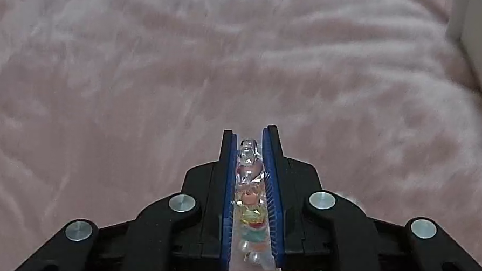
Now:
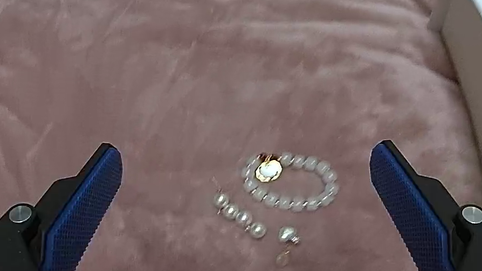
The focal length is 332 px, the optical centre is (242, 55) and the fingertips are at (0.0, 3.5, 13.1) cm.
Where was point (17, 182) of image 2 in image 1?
[37, 237]
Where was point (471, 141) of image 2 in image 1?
out of view
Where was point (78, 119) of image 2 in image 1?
[94, 171]
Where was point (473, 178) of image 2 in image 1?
out of view
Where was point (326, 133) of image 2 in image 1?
[351, 166]
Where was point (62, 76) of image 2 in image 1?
[74, 126]
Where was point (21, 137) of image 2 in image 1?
[37, 193]
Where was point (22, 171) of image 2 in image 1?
[41, 227]
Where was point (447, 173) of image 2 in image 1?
[478, 194]
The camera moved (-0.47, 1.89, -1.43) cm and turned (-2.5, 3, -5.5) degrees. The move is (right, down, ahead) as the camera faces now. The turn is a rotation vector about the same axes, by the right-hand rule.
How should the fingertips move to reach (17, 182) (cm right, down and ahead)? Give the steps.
Match in image 1: (37, 237)
Lens distortion: too large to triangulate
Estimated depth: about 21.4 cm
Right of the camera: about -18.8 cm
Down from the camera: about 10.6 cm
Offset = (right, down, depth) - fingertips = (-18.8, 10.6, 21.4) - (0.0, 3.5, 13.1) = (-18.8, 7.1, 8.3) cm
Would the fingertips close on that exact spot? no
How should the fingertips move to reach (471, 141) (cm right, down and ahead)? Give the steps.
Match in image 1: out of view, so can't triangulate
Estimated depth: about 24.4 cm
Right of the camera: about 21.0 cm
Down from the camera: about 7.9 cm
Offset = (right, down, depth) - fingertips = (21.0, 7.9, 24.4) - (0.0, 3.5, 13.1) = (21.0, 4.4, 11.3) cm
Would the fingertips close on that exact spot? no
